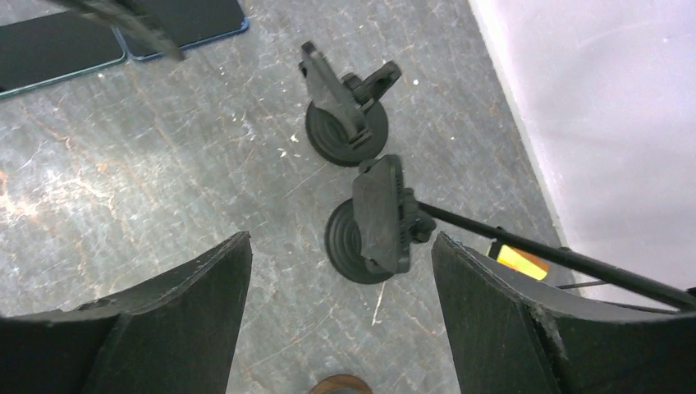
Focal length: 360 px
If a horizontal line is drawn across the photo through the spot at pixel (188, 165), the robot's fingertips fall below it.
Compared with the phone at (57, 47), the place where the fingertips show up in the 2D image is lower.
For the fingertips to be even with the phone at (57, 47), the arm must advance 29.0 centimetres.
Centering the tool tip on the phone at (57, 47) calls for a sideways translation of 31.5 centimetres to the left.
